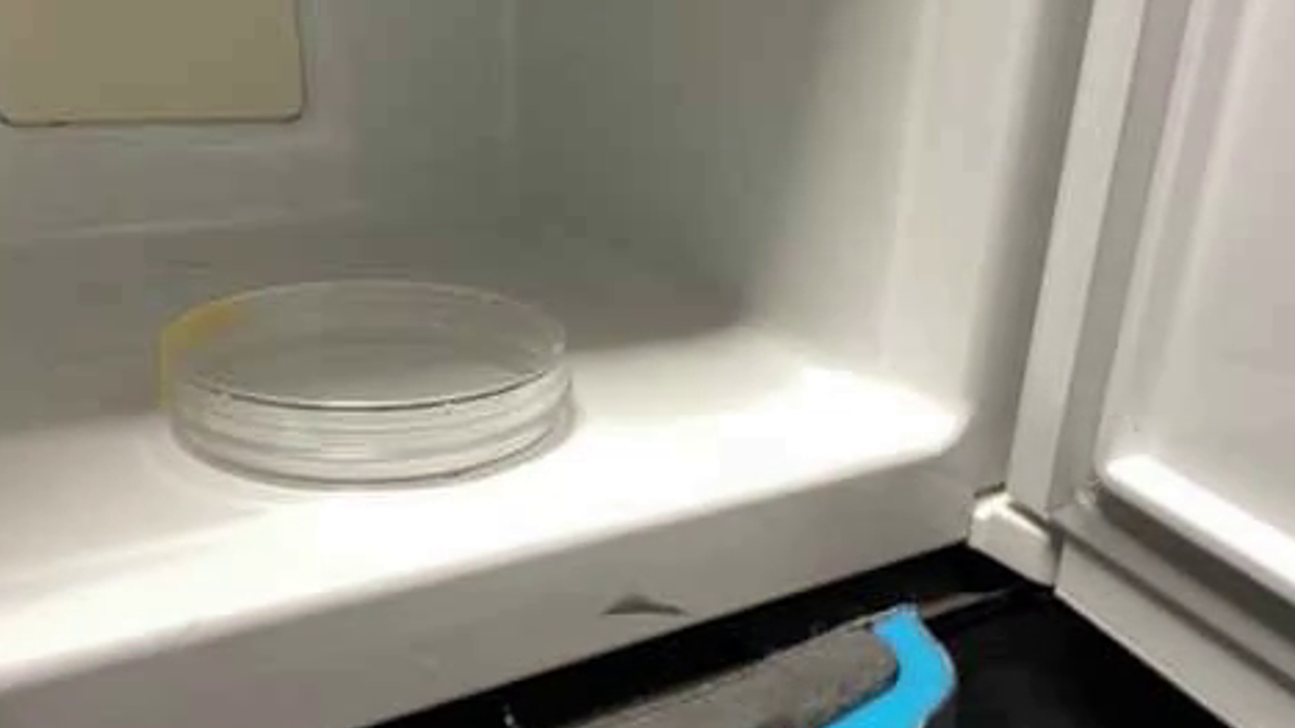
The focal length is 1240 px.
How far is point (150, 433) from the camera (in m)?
0.302
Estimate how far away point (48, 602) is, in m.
0.229
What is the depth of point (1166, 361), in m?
0.276
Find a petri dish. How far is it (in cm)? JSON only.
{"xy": [361, 380], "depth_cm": 33.5}
